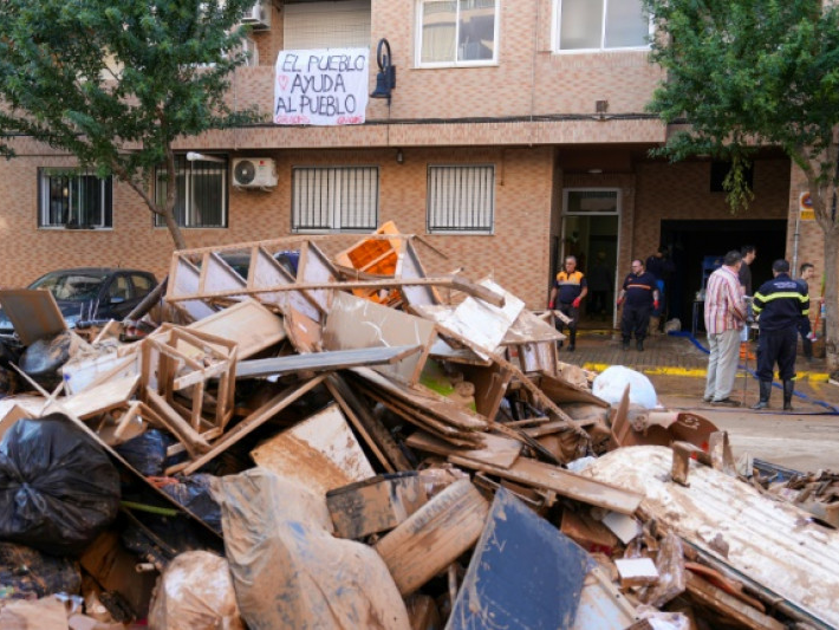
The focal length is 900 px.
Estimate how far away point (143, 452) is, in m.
5.191
